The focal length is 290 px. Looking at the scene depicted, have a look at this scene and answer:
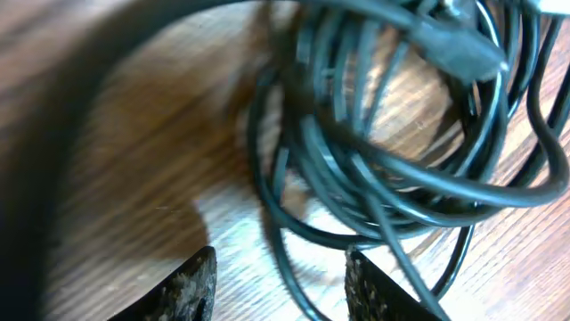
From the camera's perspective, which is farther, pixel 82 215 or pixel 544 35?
pixel 544 35

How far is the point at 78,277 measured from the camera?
91 mm

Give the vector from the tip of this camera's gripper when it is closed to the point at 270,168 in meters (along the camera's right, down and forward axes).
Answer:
(-0.004, -0.031, 0.003)

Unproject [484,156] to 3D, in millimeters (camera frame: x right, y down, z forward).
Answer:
(68, -2, 98)

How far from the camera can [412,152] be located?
0.377 feet

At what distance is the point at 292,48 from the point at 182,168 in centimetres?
4.9

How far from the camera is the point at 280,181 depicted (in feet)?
0.33

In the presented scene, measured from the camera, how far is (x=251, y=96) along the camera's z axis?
0.289ft

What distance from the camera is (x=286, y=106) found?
89mm

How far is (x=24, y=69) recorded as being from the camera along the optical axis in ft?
0.23

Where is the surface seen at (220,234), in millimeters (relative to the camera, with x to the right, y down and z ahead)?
(-23, 25, 101)

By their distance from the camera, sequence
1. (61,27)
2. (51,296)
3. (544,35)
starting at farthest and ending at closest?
(544,35)
(51,296)
(61,27)

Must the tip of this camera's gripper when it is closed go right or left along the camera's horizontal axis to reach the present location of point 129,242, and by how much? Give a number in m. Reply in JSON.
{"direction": "left", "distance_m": 0.049}

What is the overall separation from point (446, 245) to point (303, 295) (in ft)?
0.25

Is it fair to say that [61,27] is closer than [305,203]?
Yes

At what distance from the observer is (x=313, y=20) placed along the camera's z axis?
3.27 inches

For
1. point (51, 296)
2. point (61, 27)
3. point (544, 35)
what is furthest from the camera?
point (544, 35)

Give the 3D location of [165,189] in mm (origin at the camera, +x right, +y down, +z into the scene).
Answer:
(-37, 9, 90)

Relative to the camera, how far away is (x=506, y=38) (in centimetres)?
10.3

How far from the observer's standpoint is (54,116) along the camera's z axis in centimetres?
7.4

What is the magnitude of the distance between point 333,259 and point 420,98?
0.238 feet

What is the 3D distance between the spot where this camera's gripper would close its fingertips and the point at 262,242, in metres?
0.01

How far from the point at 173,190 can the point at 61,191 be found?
0.098 ft

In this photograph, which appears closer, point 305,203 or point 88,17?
point 88,17

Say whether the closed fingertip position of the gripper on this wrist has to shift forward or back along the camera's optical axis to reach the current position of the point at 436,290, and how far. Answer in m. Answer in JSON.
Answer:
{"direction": "forward", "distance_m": 0.051}

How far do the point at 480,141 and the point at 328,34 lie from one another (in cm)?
6.3

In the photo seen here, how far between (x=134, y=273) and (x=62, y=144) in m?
0.05
